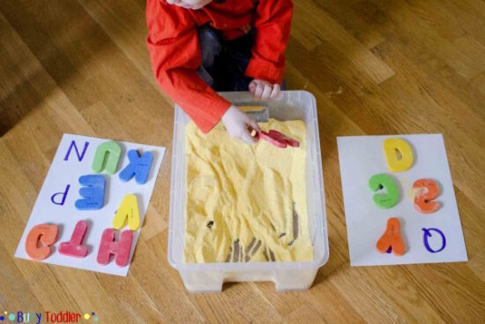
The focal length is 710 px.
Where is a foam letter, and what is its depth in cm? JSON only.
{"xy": [115, 247], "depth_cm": 136.1}
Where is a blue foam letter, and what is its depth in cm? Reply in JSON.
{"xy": [91, 192], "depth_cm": 141.5}
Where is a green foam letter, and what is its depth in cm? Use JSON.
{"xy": [388, 187], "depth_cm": 141.1}
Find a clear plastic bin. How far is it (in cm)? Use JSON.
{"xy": [315, 206], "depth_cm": 129.4}
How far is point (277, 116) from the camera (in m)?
1.438
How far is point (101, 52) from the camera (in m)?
1.612
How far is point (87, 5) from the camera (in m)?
1.687
